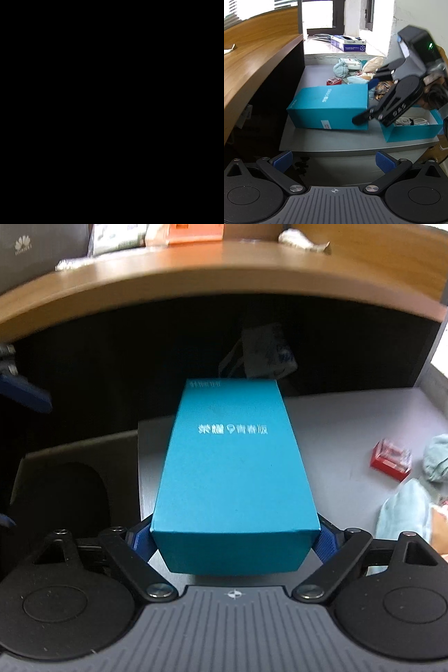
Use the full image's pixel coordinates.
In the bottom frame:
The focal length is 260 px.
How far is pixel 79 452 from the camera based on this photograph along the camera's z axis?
3.352 feet

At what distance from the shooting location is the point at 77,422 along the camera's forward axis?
0.923 metres

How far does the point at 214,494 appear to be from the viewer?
0.120 m

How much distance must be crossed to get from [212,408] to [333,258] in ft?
1.318

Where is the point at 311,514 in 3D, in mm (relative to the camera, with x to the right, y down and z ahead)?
(40, 30, 110)

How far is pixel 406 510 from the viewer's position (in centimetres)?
16.0

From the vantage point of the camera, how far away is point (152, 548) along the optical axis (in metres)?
0.109

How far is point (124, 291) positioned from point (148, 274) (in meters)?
0.024

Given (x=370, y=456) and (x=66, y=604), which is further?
(x=370, y=456)

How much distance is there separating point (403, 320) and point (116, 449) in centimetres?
106.1

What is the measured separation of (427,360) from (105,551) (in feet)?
1.553

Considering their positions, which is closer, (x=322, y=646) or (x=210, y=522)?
(x=322, y=646)

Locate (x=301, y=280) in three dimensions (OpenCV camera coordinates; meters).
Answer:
(0.070, -0.157, 0.194)

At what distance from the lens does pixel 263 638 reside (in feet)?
0.127

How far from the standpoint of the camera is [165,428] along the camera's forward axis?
278mm

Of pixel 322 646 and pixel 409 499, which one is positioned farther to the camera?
pixel 409 499

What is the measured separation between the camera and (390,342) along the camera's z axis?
301 millimetres
